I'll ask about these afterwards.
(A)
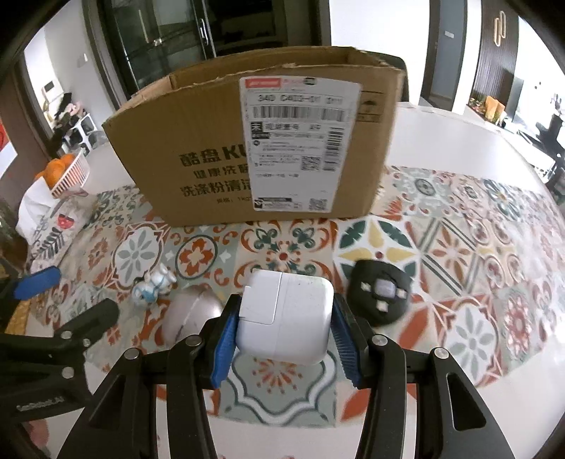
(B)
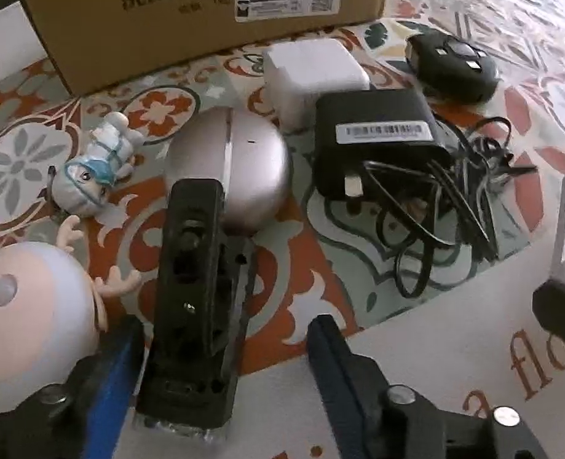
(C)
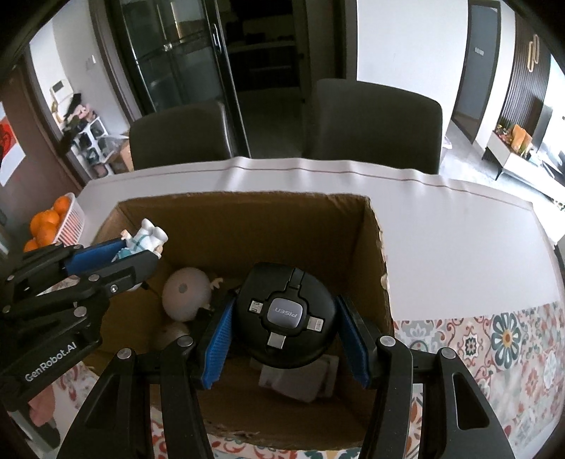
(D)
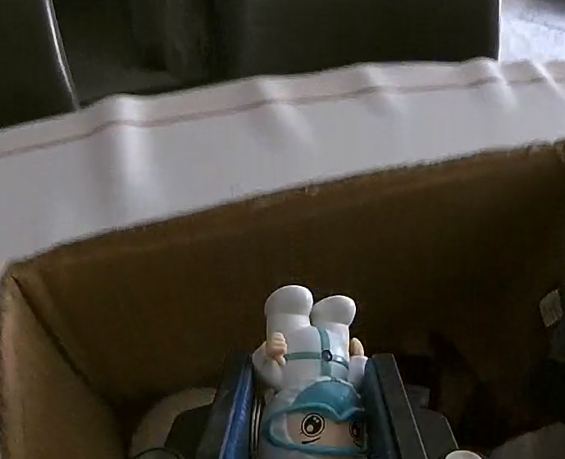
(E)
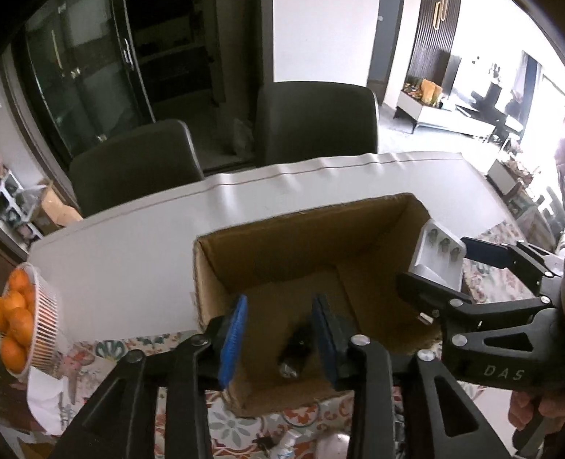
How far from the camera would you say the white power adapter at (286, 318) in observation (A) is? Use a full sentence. The white power adapter at (286, 318) in observation (A) sits 9.5 centimeters from the camera.
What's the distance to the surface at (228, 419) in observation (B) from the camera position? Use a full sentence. The z-distance from the camera to the surface at (228, 419) in observation (B) is 10.5 centimeters.
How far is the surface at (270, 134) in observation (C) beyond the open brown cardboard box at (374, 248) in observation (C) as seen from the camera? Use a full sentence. The camera's distance to the surface at (270, 134) in observation (C) is greater than its distance to the open brown cardboard box at (374, 248) in observation (C) by 164.2 centimeters.
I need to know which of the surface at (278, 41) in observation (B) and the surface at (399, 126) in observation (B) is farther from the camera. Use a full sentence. Of the surface at (278, 41) in observation (B) and the surface at (399, 126) in observation (B), the more distant from the viewpoint is the surface at (278, 41) in observation (B).
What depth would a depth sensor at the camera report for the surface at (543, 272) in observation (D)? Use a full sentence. The distance from the camera to the surface at (543, 272) in observation (D) comes out to 23.8 centimeters.
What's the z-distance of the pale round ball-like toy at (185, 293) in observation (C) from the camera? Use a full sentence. The distance from the camera to the pale round ball-like toy at (185, 293) in observation (C) comes out to 22.5 centimeters.
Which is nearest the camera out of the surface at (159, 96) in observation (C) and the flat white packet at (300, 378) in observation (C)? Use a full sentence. In the depth comparison of the surface at (159, 96) in observation (C) and the flat white packet at (300, 378) in observation (C), the closer one is the flat white packet at (300, 378) in observation (C).
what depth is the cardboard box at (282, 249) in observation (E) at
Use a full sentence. The depth at the cardboard box at (282, 249) in observation (E) is 23.6 centimeters.
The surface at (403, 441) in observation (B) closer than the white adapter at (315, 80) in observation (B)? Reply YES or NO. YES
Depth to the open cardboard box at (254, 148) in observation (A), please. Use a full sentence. The range from the camera to the open cardboard box at (254, 148) in observation (A) is 14.7 centimeters.
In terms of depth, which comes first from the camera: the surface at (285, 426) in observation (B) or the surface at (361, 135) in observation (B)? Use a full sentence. Of the surface at (285, 426) in observation (B) and the surface at (361, 135) in observation (B), the shallower in depth is the surface at (285, 426) in observation (B).
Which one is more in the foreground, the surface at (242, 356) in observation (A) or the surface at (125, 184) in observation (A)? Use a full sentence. Measured from the camera, the closer of the surface at (242, 356) in observation (A) and the surface at (125, 184) in observation (A) is the surface at (242, 356) in observation (A).
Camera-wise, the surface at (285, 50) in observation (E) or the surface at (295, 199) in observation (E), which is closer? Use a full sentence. Looking at the surface at (285, 50) in observation (E) and the surface at (295, 199) in observation (E), the camera sits closer to the surface at (295, 199) in observation (E).
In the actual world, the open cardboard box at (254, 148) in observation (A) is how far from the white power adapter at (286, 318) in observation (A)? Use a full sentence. The Euclidean distance from the open cardboard box at (254, 148) in observation (A) to the white power adapter at (286, 318) in observation (A) measures 11.8 centimeters.
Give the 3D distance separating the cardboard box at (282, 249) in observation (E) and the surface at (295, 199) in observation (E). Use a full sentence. The cardboard box at (282, 249) in observation (E) and the surface at (295, 199) in observation (E) are 20.0 centimeters apart.
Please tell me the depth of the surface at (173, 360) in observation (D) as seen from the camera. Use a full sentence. The distance from the camera to the surface at (173, 360) in observation (D) is 20.9 centimeters.
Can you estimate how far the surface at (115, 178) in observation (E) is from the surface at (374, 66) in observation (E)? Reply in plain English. Straight-line distance, the surface at (374, 66) in observation (E) to the surface at (115, 178) in observation (E): 373.2 centimeters.
